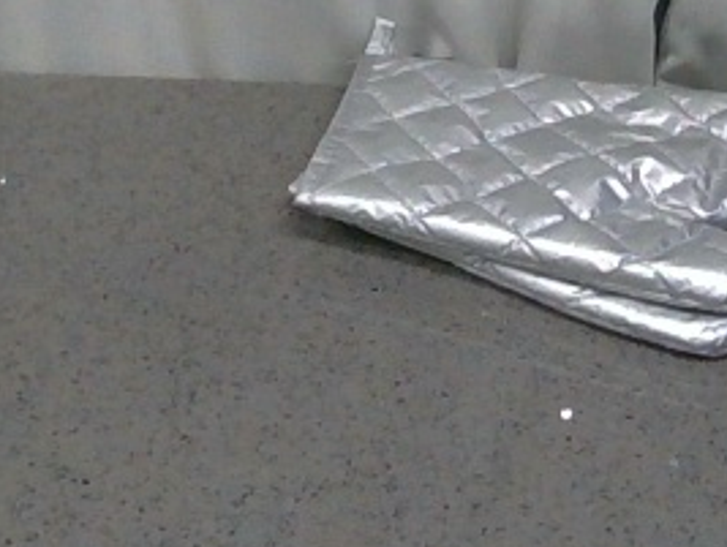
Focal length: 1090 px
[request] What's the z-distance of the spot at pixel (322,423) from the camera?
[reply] 0.441 m.
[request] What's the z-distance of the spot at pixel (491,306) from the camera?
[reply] 0.505 m.
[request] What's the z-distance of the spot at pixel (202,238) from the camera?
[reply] 0.526 m.
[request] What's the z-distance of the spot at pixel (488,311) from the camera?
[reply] 0.502 m.
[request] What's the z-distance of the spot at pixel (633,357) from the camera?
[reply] 0.487 m.
